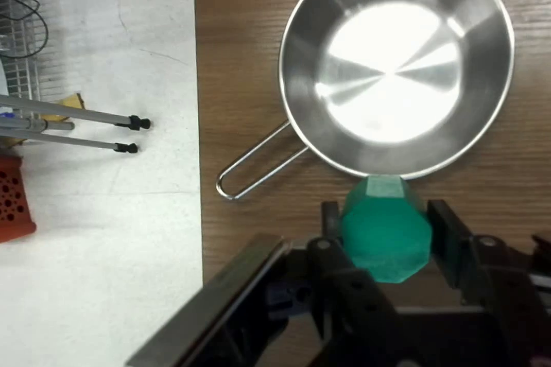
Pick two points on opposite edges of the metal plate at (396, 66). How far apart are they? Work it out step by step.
Real span ≈ 13.7 cm
Edge pixels: (281, 89), (507, 89)
Apparent span = 507 - 281 = 226 px
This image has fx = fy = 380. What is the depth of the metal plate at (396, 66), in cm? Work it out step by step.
Distance from the camera = focal length × real span / apparent span = 380 × 13.7 / 226 = 23.0 cm
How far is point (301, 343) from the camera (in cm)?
28.9
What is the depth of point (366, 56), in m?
0.26
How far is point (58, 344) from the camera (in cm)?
123.2
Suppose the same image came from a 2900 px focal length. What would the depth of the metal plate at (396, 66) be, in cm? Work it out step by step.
Distance from the camera = focal length × real span / apparent span = 2900 × 13.7 / 226 = 175.8 cm
